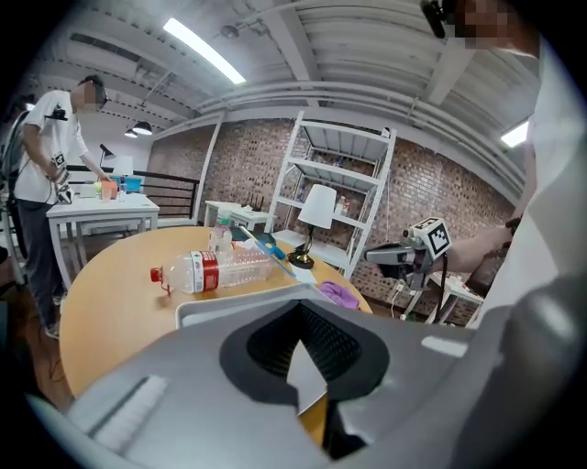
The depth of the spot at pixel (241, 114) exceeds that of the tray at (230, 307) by 178.0 cm.
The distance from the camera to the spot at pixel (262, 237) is 63.1 cm.
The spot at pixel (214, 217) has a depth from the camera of 174.5 cm.
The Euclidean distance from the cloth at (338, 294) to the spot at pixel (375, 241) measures 148.2 cm.
